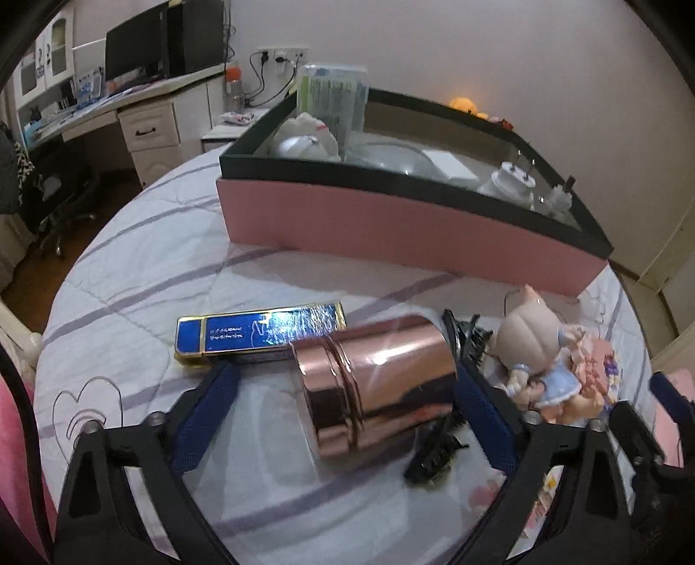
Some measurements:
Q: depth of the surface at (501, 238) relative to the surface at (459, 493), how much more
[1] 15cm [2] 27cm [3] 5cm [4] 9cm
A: [3] 5cm
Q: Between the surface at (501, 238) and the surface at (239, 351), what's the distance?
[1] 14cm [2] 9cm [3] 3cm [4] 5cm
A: [1] 14cm
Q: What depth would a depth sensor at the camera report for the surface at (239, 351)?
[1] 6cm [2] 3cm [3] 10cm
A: [3] 10cm
